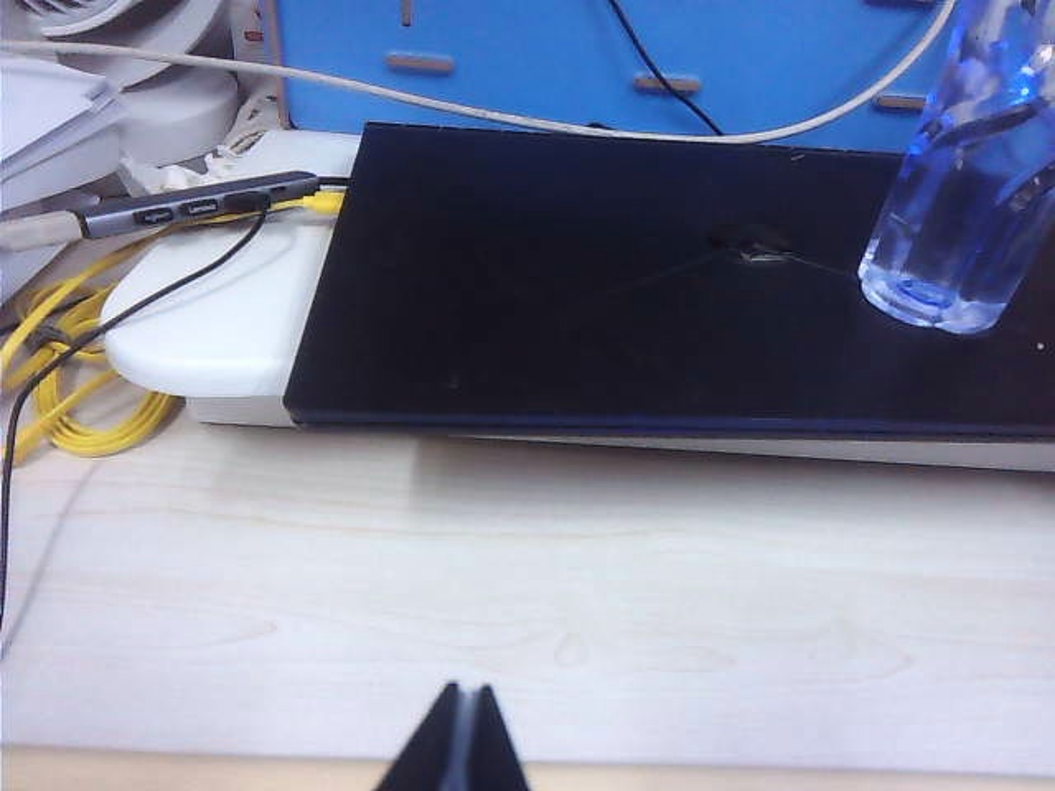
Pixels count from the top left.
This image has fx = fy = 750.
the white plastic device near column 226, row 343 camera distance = 28.9 cm
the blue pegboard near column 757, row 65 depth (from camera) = 46.4 cm
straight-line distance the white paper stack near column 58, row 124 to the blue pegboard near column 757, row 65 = 40.9 cm
